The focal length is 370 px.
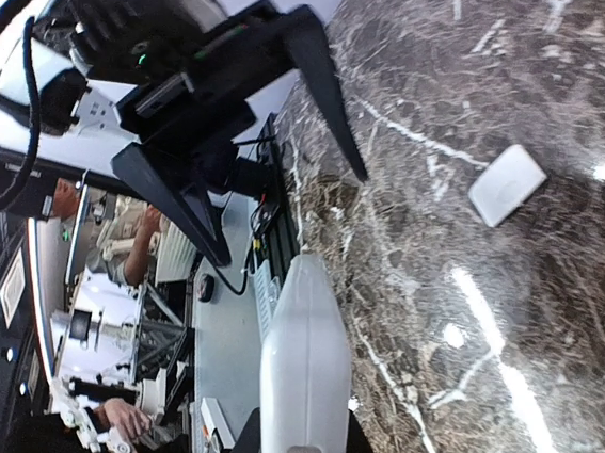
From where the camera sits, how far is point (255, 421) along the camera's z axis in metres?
0.081

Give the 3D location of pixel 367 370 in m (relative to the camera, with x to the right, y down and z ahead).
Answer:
(0.054, 0.118, 0.281)

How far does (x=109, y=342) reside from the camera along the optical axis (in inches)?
117.11

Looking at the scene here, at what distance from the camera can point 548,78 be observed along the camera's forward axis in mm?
189

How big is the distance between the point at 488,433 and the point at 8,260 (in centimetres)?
569.2

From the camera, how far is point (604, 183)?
147 millimetres

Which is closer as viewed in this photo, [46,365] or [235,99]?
[235,99]

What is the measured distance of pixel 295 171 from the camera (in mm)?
548

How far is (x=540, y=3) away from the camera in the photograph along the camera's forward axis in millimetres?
199

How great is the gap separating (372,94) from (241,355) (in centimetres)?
41.4

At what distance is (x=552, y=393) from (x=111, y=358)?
3673 millimetres

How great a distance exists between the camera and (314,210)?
450 mm

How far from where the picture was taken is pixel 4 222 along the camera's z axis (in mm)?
3998

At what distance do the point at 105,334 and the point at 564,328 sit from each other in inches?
139.37

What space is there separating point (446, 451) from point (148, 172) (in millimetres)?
240

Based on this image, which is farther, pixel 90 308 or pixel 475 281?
pixel 90 308

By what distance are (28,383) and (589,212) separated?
596.4 cm

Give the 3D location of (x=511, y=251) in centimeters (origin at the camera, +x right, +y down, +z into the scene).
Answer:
(12.5, 1.4, 19.5)

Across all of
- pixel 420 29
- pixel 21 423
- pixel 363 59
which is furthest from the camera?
pixel 21 423

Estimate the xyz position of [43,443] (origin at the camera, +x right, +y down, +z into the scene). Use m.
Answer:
(-0.647, 0.535, 0.636)

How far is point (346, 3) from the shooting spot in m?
0.551

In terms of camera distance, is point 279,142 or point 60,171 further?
point 60,171

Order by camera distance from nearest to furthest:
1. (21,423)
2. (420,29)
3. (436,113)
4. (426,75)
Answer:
(436,113) < (426,75) < (420,29) < (21,423)
